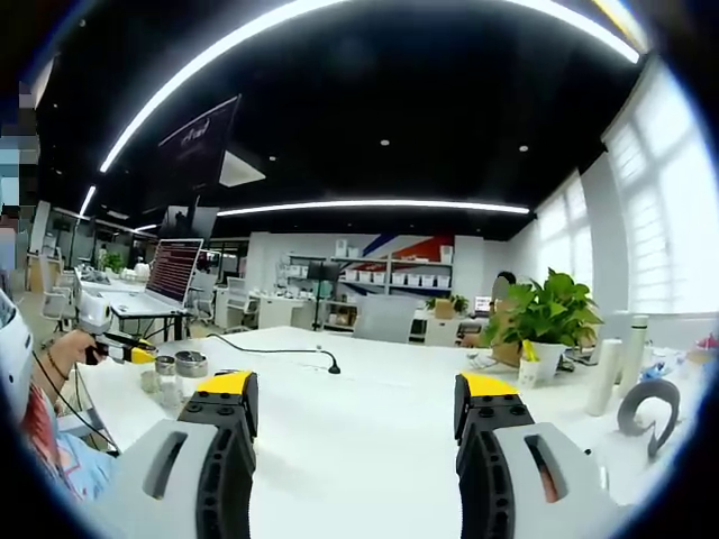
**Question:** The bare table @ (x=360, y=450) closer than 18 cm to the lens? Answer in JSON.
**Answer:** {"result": false}

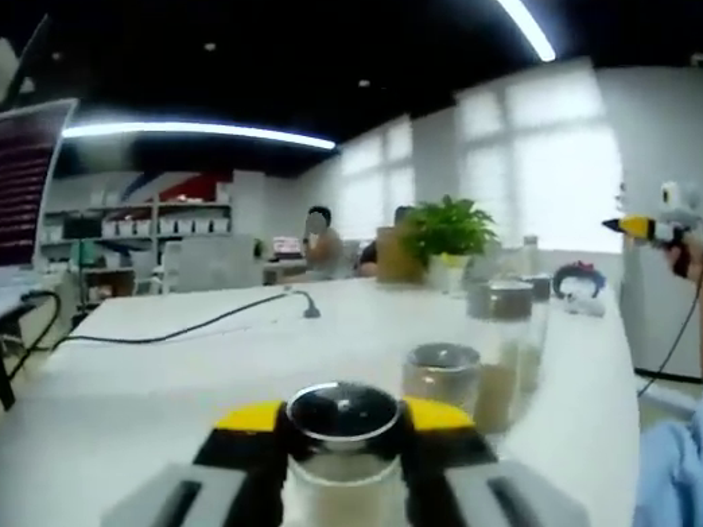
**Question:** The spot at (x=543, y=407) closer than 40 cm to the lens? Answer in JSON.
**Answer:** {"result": true}

